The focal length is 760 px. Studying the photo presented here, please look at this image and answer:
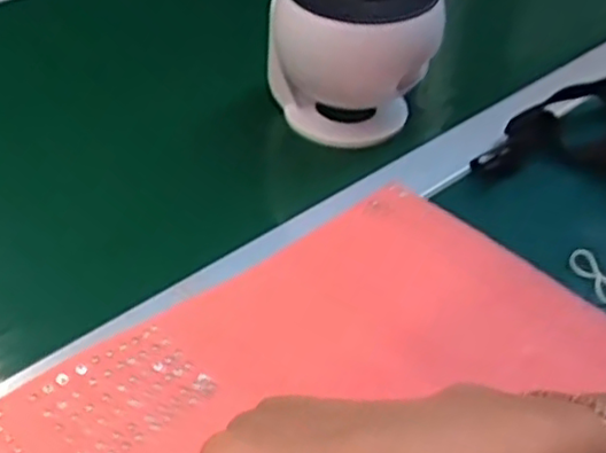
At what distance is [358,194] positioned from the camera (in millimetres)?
522

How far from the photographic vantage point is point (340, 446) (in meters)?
0.22

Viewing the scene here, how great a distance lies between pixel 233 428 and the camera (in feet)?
0.76

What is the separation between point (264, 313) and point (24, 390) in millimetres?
136

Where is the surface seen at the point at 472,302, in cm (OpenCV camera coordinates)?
(9.6, 4.4, 44.2)

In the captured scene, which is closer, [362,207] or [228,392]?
[228,392]

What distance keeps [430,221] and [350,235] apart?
0.05 meters

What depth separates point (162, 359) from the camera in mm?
400

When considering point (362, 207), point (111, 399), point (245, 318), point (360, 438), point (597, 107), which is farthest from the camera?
point (597, 107)

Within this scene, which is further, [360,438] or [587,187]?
[587,187]

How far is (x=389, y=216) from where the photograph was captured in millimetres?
481

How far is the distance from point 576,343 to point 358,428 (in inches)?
9.36

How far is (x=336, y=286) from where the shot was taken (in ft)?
1.47

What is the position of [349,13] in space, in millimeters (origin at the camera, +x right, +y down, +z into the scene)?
(30, -139, 513)

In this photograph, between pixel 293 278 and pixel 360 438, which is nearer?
pixel 360 438

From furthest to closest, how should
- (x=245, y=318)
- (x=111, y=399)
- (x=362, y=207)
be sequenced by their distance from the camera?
1. (x=362, y=207)
2. (x=245, y=318)
3. (x=111, y=399)

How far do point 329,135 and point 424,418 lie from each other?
1.244 ft

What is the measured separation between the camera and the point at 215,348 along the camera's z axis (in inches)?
16.03

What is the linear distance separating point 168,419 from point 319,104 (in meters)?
0.29

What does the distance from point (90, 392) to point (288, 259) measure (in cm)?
14.6

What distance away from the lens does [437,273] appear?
45.8 cm

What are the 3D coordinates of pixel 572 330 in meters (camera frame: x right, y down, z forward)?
(0.147, 0.058, 0.428)

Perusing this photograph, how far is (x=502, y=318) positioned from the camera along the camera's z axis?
0.44 m
